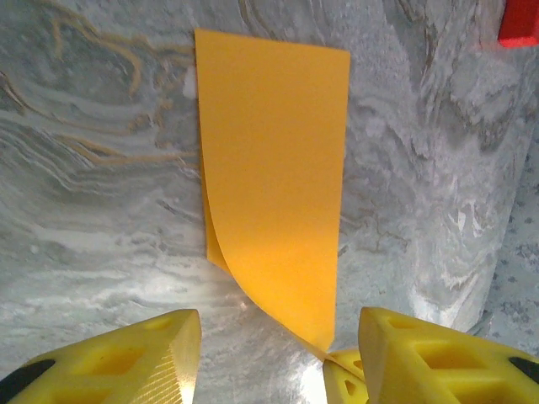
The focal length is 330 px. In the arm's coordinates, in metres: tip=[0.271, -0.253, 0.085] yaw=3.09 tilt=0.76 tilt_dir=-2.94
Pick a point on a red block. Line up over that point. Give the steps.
Red block: at (518, 21)
Going straight down, the gripper lands at: (166, 249)
Offset right in the image ≈ 0.365 m
Offset up in the image ≈ 0.142 m
Image right, in the arm's axes = (cos(yaw), sin(yaw)) = (cos(3.09), sin(3.09)) = (-0.999, 0.052)
Image up, in the arm's axes = (-sin(yaw), cos(yaw)) = (-0.052, -0.999)
Move = offset right × image right + offset up × image up = 0.365 × (-0.999, 0.052) + 0.142 × (-0.052, -0.999) = (-0.372, -0.123) m
Goal = tip + move = (0.271, -0.253) + (-0.372, -0.123) = (-0.101, -0.376) m
Distance to move = √((-0.372)² + (-0.123)²) = 0.392 m
Lined up before the move (within 0.02 m)? 0.392 ≥ 0.02, so no
